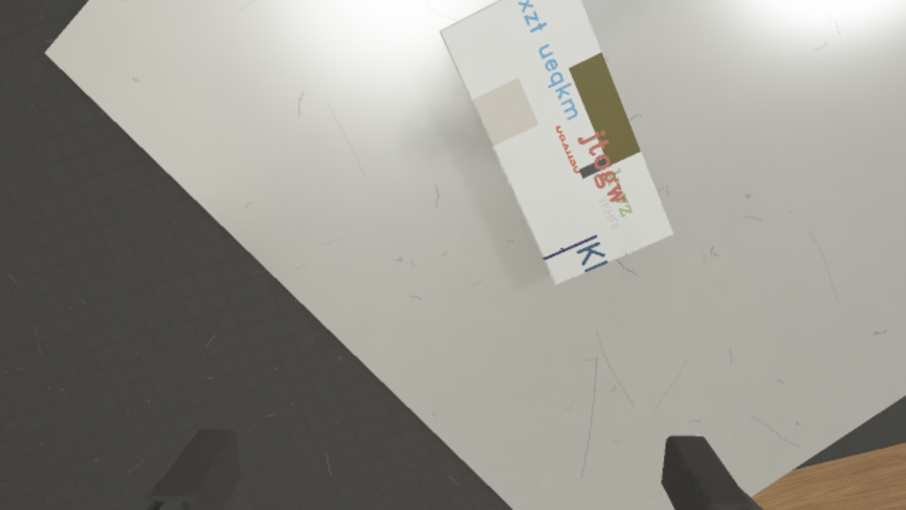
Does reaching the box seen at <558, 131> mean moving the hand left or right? right
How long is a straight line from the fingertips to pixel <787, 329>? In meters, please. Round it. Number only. 0.25
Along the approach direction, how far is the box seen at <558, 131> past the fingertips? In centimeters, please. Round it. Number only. 17
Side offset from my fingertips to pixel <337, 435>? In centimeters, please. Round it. 6 to the left
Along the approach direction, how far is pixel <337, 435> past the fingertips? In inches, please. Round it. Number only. 8
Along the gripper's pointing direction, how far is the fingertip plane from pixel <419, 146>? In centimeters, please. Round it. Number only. 19
